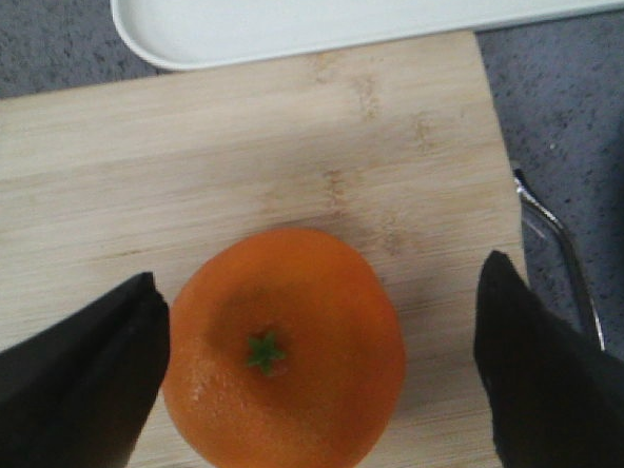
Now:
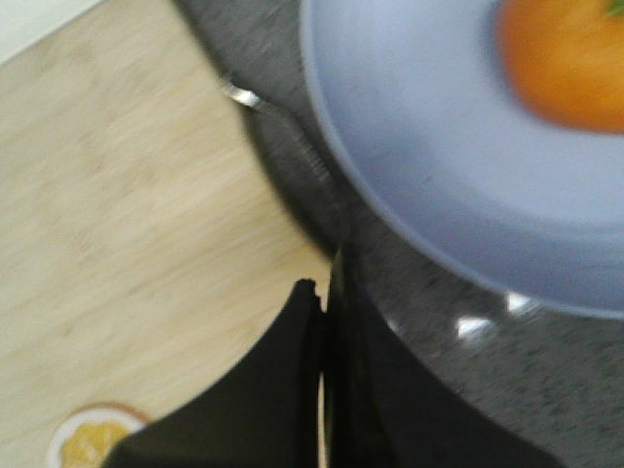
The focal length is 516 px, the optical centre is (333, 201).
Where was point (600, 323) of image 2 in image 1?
out of view
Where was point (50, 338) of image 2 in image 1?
hidden
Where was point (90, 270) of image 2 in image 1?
hidden
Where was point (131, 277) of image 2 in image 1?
hidden
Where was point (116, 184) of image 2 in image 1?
hidden
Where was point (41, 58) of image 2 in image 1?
[296, 76]
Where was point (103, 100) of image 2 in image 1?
[353, 145]
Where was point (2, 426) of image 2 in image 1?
out of view
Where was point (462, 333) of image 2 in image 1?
out of view
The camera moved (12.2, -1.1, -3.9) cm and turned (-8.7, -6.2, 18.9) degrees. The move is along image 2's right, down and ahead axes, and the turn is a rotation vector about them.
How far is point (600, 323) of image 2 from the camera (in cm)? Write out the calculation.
Match in image 1: out of view, so can't triangulate
Depth by eye ≈ 21.5 cm
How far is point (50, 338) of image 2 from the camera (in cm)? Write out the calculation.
Match in image 1: hidden, so can't triangulate
Depth by eye ≈ 23.7 cm
